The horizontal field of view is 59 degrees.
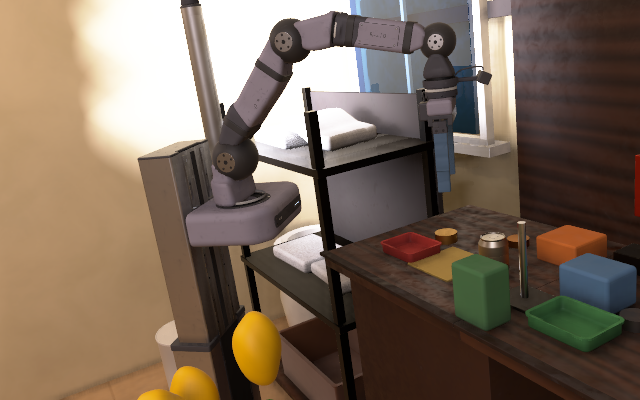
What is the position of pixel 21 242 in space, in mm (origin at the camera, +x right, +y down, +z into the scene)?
(-1286, 183, 2452)

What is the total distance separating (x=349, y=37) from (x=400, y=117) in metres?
0.839

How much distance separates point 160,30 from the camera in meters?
2.572

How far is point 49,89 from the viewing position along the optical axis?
240.1 cm

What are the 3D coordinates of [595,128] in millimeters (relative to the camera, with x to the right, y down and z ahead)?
(780, -202, 1612)

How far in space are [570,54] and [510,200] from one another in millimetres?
764

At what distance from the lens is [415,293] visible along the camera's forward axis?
50.05 inches

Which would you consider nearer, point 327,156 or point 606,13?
point 606,13

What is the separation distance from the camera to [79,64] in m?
2.439

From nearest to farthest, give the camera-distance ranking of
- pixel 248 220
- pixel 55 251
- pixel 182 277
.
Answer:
pixel 248 220 < pixel 182 277 < pixel 55 251

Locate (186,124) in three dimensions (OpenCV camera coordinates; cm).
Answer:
(-63.4, -35.8, 270.3)

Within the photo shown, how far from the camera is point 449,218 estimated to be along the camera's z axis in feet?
5.656

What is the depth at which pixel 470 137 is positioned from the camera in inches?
87.75

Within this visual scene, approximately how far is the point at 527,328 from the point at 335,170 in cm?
75.0

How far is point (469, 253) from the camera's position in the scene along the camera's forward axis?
1431 millimetres

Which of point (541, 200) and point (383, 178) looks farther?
point (383, 178)

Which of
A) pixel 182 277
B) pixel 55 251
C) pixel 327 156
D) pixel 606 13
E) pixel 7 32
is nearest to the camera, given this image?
pixel 182 277

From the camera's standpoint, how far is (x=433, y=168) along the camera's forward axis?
1.840 meters

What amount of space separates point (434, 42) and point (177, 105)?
182.5 cm

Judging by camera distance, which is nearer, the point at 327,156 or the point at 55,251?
the point at 327,156

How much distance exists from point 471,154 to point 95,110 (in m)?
1.616

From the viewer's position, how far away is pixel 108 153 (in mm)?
2558

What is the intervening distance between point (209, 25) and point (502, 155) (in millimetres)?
1460
